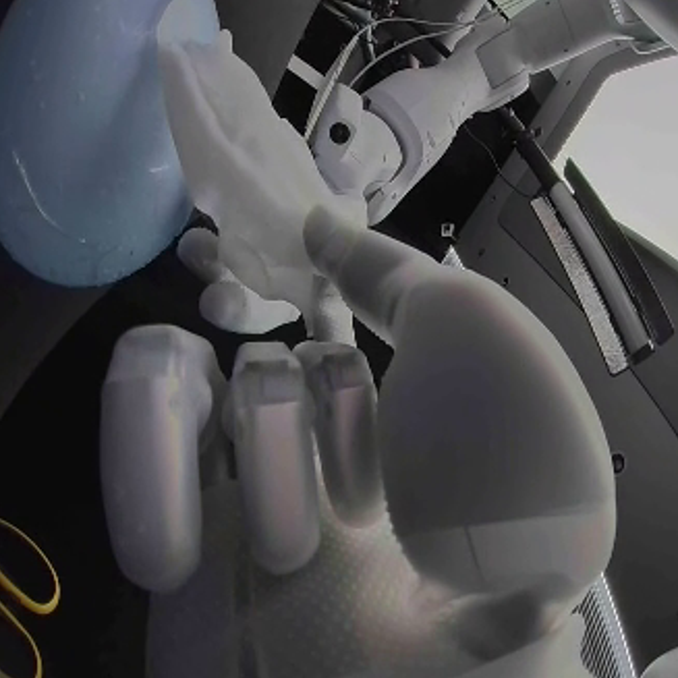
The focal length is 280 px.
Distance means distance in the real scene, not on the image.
Compute the norm of the vector from the spot at <502, 224> to the spot at <538, 239>. Use a full sentence.
The distance from the spot at <502, 224> to the spot at <538, 239> is 0.48 m.

Find how much deeper the spot at <446, 237> is than the spot at <502, 224> in this image. Use a full sentence.
The range offset of the spot at <446, 237> beyond the spot at <502, 224> is 0.60 m.

hey which is further back, the spot at <442, 243> or the spot at <538, 239>
Use a full sentence.
Of the spot at <442, 243> and the spot at <538, 239>, the one farther from the camera is the spot at <442, 243>.

Compare the depth of the spot at <529, 276> and the spot at <596, 390>; which is closer to the camera? Use a full sentence.
In the comparison between the spot at <529, 276> and the spot at <596, 390>, the closer to the camera is the spot at <596, 390>.

Compute the depth of the spot at <540, 166> in camera coordinates. Use a full sentence.
The spot at <540, 166> sits 0.48 m from the camera.

